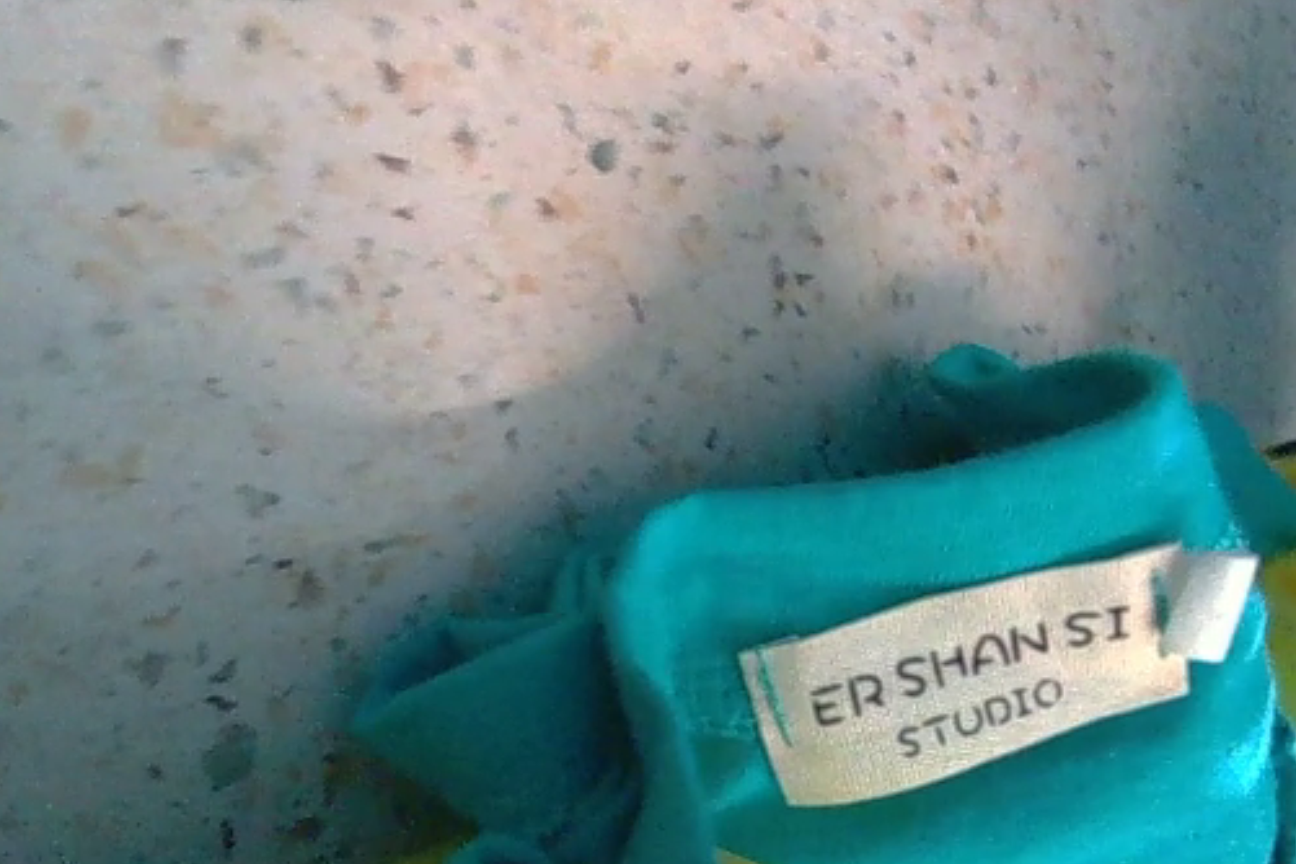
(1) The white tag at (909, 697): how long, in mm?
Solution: approx. 38 millimetres
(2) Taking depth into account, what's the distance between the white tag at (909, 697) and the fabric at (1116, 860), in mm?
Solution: approx. 28 millimetres
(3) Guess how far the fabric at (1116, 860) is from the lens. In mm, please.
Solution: approx. 95 millimetres
